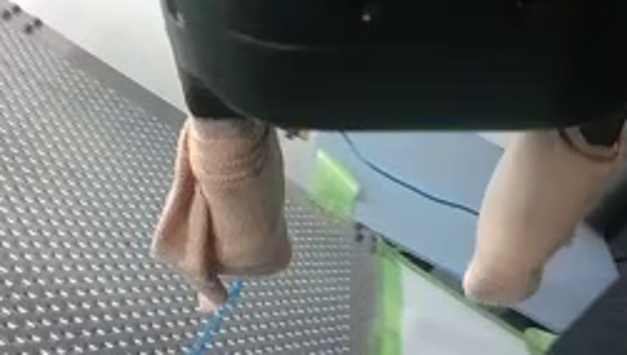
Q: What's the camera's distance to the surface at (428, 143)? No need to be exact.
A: The depth is 1.39 metres.
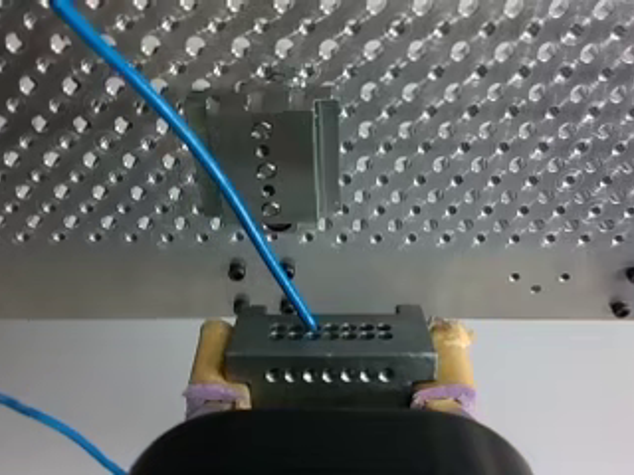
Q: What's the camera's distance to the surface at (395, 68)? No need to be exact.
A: The depth is 0.28 metres.
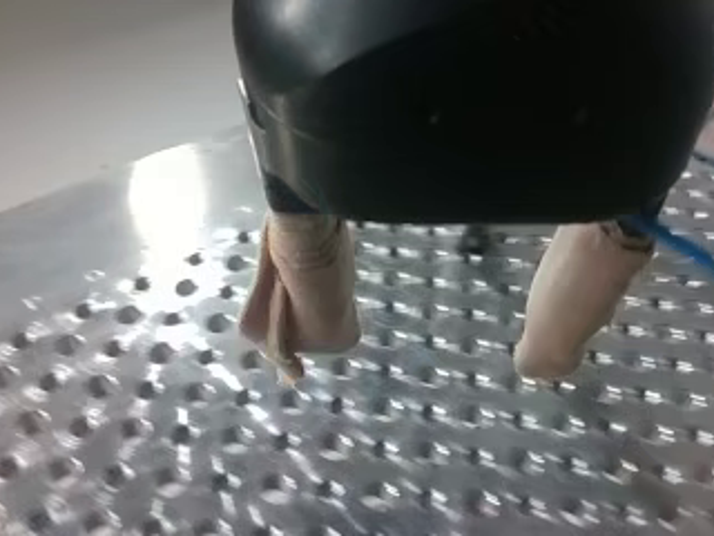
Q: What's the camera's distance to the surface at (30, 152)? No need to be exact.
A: The depth is 0.28 metres.
